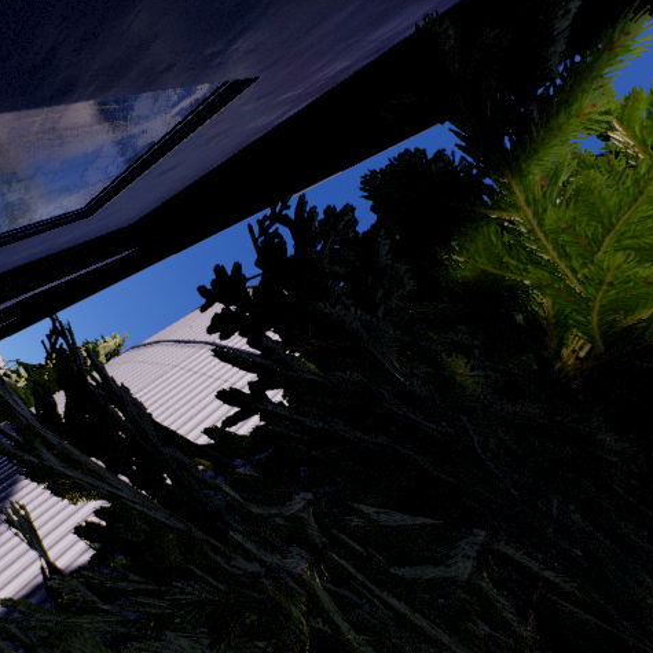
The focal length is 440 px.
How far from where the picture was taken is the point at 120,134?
4211 millimetres

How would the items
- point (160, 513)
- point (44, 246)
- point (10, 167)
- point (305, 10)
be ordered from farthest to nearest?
point (44, 246), point (10, 167), point (305, 10), point (160, 513)

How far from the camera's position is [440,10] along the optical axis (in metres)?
5.13

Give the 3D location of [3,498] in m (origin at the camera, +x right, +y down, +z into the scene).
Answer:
(-4.32, 2.29, 5.27)

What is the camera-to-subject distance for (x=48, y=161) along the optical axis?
12.9 ft

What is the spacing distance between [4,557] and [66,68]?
5035mm

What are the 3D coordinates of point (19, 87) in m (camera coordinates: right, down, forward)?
(-1.63, -1.25, 2.30)

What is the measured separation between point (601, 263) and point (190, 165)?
641cm

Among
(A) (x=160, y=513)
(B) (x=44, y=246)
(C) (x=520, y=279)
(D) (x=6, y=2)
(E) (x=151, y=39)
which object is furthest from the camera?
(B) (x=44, y=246)

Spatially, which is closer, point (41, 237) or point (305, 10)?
point (305, 10)

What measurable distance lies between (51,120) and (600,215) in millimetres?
3555

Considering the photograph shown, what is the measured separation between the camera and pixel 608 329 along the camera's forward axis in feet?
4.63

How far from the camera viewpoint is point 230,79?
3.85 meters

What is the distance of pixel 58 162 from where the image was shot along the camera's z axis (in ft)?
13.5

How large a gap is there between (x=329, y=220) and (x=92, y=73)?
5.25ft

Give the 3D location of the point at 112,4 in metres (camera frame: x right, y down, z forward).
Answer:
(-0.99, -1.46, 2.07)

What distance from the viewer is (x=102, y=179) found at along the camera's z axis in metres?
5.47

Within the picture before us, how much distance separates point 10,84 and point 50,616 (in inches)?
107

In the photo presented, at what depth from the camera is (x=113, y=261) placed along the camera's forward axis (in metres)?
11.0

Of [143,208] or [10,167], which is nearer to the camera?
[10,167]

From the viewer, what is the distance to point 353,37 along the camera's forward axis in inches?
177

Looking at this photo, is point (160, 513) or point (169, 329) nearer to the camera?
point (160, 513)

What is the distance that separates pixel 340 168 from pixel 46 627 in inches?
247
